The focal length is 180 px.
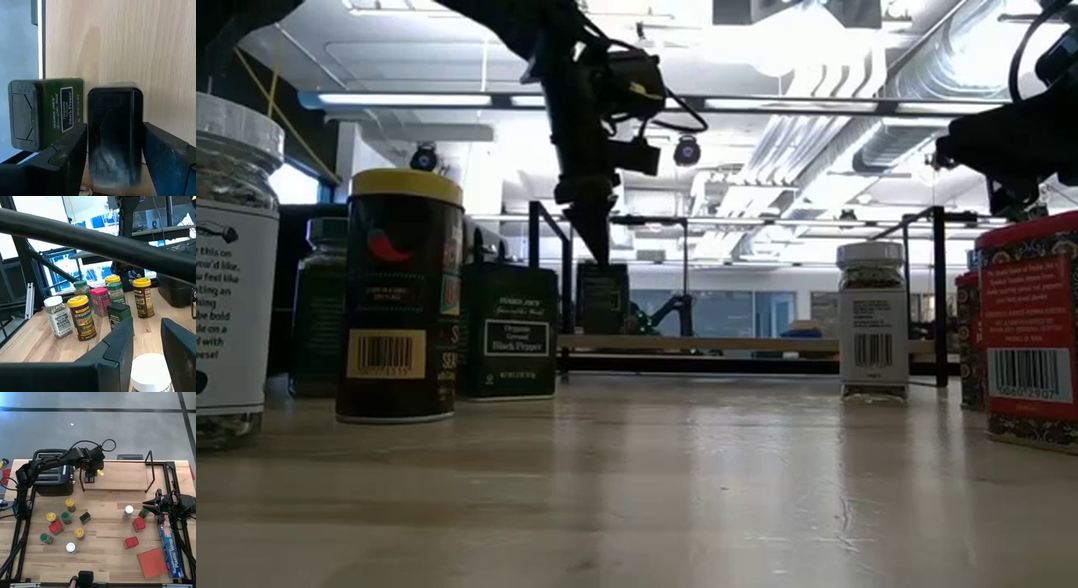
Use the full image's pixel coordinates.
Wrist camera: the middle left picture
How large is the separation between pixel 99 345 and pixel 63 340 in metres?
0.446

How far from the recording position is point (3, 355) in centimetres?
50.5

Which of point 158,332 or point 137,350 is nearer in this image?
point 137,350

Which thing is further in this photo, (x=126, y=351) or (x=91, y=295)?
(x=91, y=295)

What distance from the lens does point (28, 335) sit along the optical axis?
0.579m

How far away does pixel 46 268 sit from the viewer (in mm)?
811

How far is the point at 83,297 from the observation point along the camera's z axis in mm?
453

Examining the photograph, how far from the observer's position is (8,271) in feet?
8.996

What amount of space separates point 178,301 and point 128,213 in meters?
0.329

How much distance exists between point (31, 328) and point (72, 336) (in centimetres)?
18.9

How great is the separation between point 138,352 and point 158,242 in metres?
0.804

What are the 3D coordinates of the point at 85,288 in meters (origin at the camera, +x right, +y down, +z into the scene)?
(-0.039, -0.018, 0.615)

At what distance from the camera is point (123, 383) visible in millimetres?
65

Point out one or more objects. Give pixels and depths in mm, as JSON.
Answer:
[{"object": "white-lidded jar", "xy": [148, 372], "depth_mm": 173}]

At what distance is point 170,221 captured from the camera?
1.244 meters

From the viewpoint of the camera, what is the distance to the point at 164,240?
3.264 ft

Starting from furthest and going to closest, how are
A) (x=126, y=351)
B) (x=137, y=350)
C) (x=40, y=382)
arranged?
(x=137, y=350) > (x=126, y=351) > (x=40, y=382)

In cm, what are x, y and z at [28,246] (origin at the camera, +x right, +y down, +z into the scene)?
(-25.5, -17.7, 73.8)
